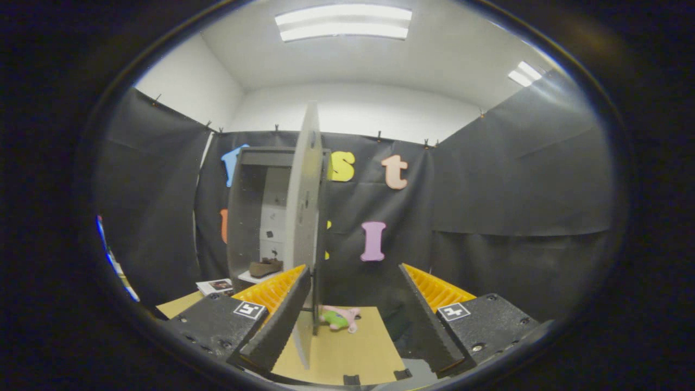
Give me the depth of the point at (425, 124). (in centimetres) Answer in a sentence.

Looking through the camera, the point at (425, 124) is about 153.9 cm away.

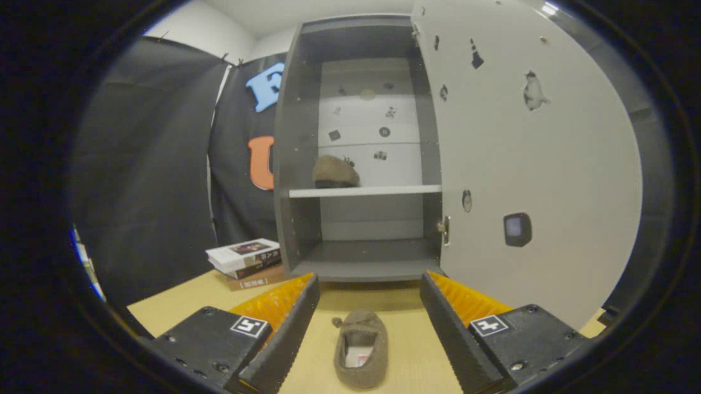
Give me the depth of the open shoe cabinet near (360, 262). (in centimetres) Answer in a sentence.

Looking through the camera, the open shoe cabinet near (360, 262) is about 48.8 cm away.

